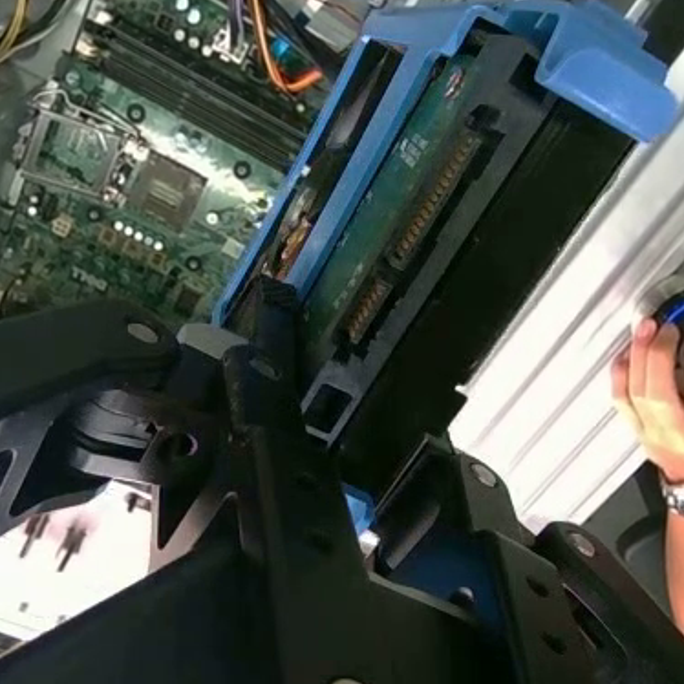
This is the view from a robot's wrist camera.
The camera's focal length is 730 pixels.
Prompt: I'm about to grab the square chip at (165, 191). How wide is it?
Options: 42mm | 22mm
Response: 42mm

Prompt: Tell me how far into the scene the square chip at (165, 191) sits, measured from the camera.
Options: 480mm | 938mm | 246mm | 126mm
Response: 480mm

